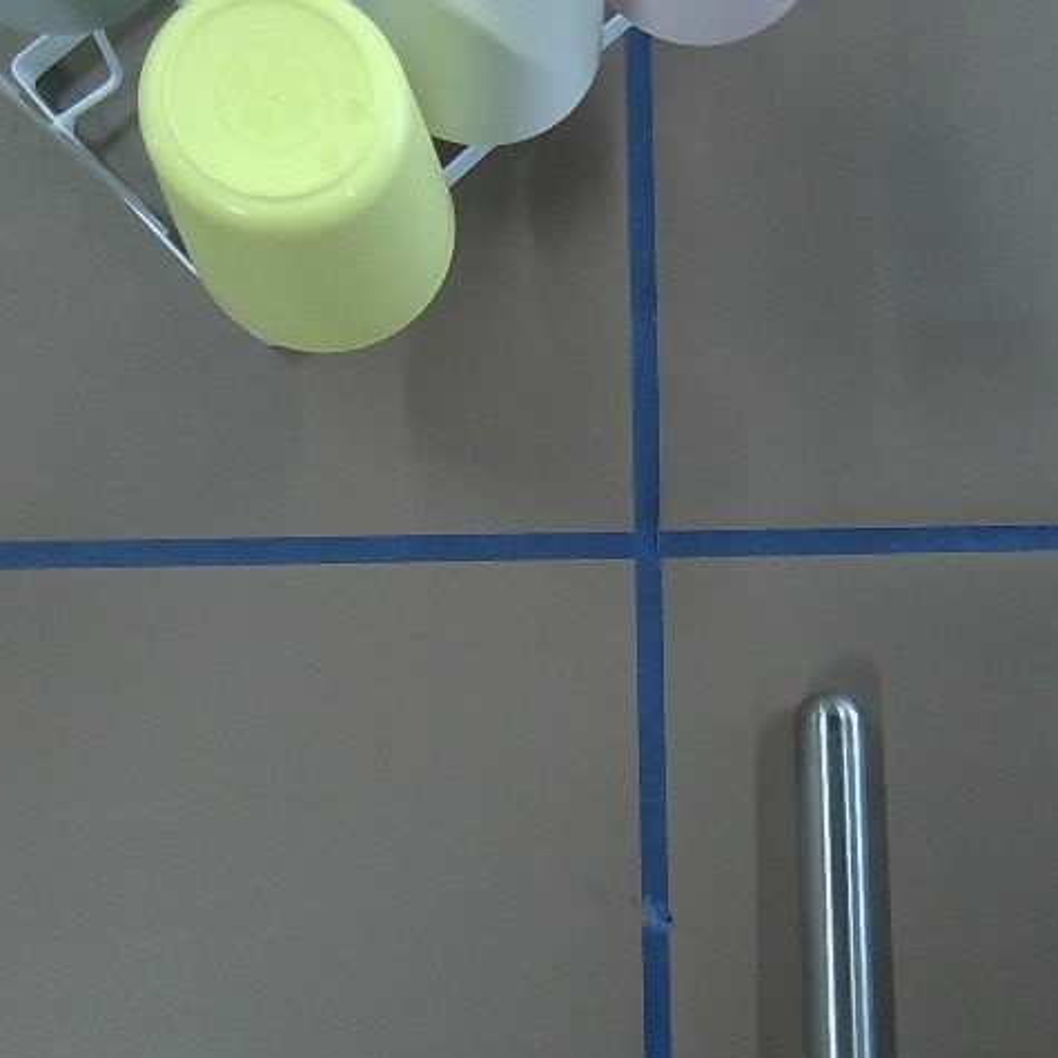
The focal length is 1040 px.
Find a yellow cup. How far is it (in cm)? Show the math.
Pixel: (281, 123)
Endpoints: (172, 215), (421, 118)
Apparent size = sqrt((421 - 172)^2 + (215 - 118)^2) = 267 px
Physical size: about 6.0 cm
Distance from the camera = focal length * physical size / apparent size = 1040 * 6.0 / 267 = 23.4 cm
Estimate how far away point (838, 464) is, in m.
0.386
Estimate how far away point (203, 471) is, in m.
0.372
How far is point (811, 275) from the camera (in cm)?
38.7
